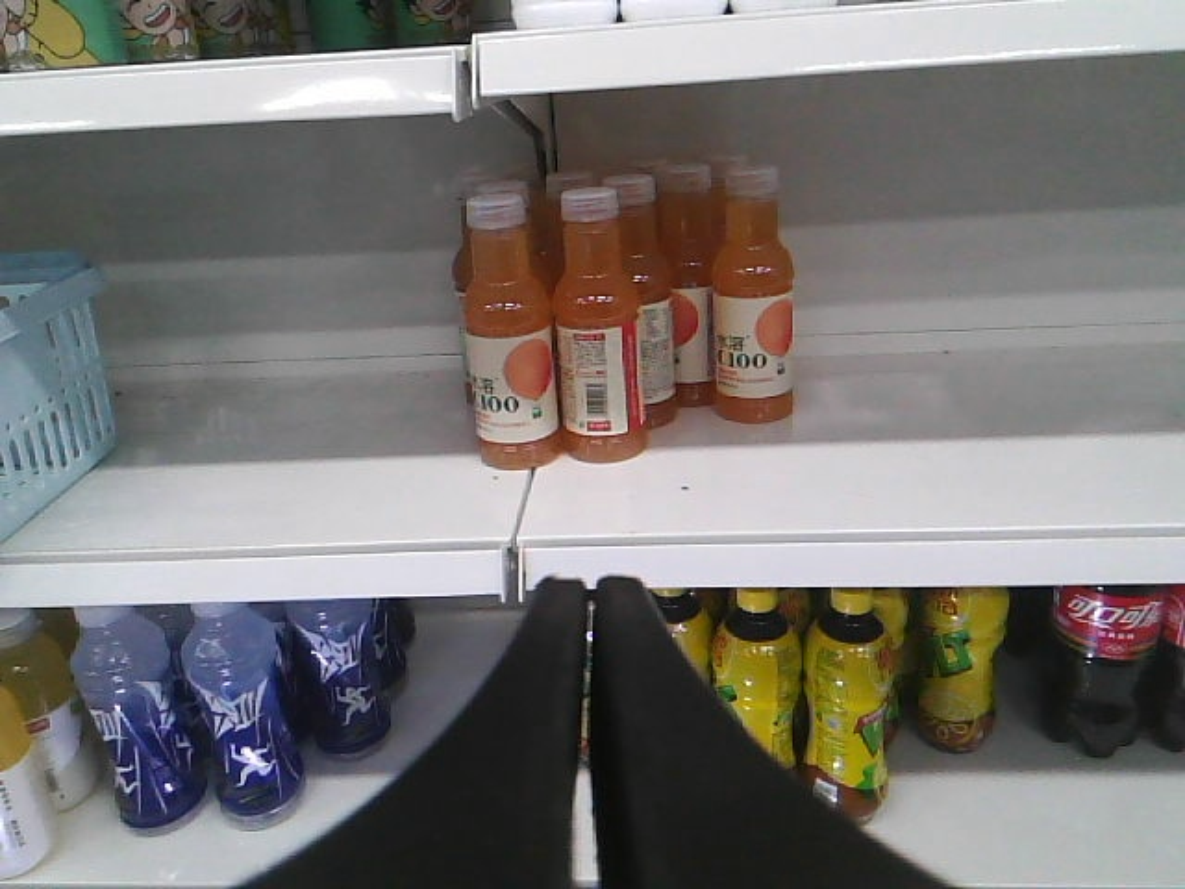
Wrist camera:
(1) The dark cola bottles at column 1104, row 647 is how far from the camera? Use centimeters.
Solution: It's about 72.4 centimeters away.
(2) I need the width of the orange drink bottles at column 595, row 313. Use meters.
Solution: I'd estimate 0.059 meters.
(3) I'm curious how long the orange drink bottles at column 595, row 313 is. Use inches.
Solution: About 7.8 inches, I think.
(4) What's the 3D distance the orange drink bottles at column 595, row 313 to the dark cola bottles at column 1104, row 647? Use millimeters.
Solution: The distance is about 482 millimeters.
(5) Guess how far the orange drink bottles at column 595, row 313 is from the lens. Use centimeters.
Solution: 64.0 centimeters.
